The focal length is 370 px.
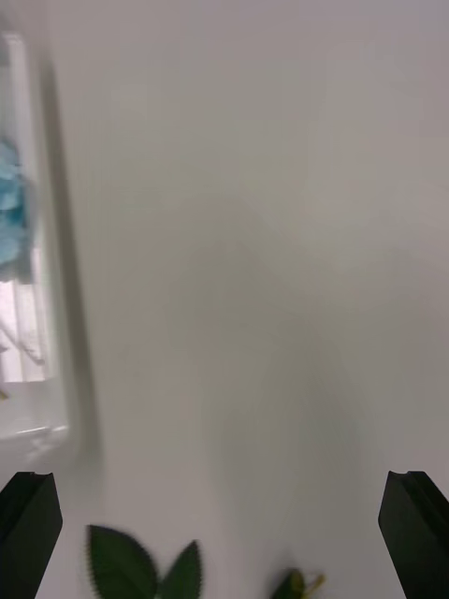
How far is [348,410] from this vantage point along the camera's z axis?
1.127 ft

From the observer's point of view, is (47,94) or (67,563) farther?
(47,94)

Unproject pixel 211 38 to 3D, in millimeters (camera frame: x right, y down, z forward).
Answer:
(-11, -271, 377)

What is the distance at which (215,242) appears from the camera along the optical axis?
0.34 meters

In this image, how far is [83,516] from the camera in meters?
0.29

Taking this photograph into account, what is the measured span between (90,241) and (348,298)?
0.25 meters

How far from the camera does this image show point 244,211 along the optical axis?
1.165 feet

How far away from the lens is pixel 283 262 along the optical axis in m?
0.35

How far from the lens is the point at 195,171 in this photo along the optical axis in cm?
35.2

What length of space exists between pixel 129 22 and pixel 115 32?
0.060 ft

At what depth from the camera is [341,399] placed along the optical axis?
344mm

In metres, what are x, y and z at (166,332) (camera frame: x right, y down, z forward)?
(-0.049, 0.029, 0.326)

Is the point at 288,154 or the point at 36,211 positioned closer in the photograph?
the point at 36,211

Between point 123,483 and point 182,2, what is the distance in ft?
1.54

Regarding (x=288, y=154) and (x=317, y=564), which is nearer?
(x=317, y=564)

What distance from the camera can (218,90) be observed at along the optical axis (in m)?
0.37

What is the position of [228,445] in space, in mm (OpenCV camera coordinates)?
(5, 127, 321)

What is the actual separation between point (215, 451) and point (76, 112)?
13.21 inches

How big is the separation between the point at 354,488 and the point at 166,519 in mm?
170

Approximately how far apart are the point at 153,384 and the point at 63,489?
0.11 metres

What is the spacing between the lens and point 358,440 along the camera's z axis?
34.1 cm
